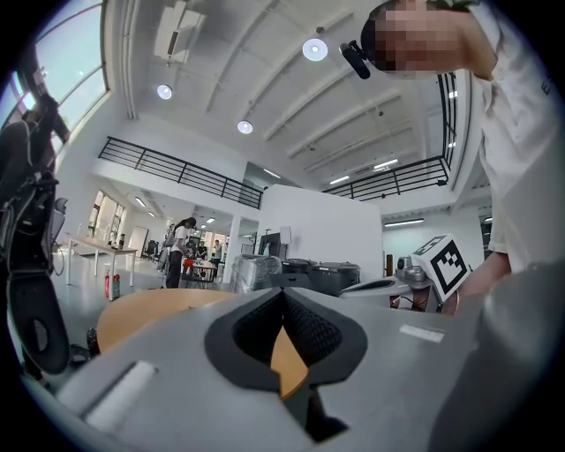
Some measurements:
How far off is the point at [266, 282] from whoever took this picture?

150 centimeters

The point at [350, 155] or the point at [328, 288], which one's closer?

the point at [328, 288]

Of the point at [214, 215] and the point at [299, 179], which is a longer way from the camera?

the point at [299, 179]

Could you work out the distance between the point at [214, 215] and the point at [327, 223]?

449 centimeters

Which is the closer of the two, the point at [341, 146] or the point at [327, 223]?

the point at [327, 223]

